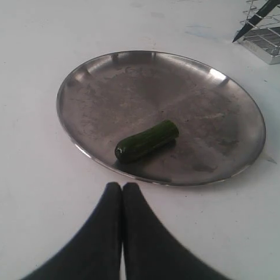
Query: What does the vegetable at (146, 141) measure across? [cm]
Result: 2.7
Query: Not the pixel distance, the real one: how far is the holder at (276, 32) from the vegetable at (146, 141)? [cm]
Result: 45.5
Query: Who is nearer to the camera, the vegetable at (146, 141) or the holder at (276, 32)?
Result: vegetable
